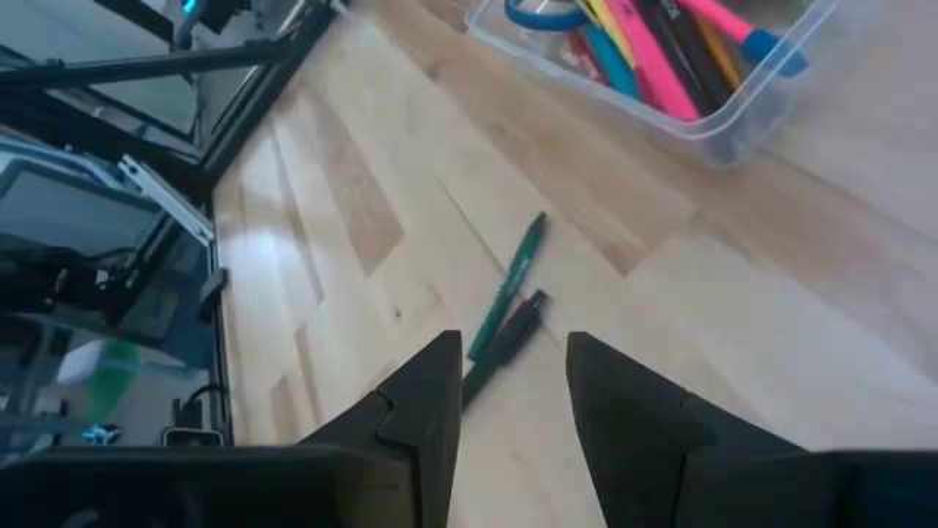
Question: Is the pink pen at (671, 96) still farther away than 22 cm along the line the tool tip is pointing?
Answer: No.

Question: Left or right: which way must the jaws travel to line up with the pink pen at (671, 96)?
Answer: Right.

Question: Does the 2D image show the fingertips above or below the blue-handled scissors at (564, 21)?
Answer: Below.

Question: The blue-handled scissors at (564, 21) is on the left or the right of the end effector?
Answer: Right.

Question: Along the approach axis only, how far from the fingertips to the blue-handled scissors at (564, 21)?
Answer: Approximately 210 mm.

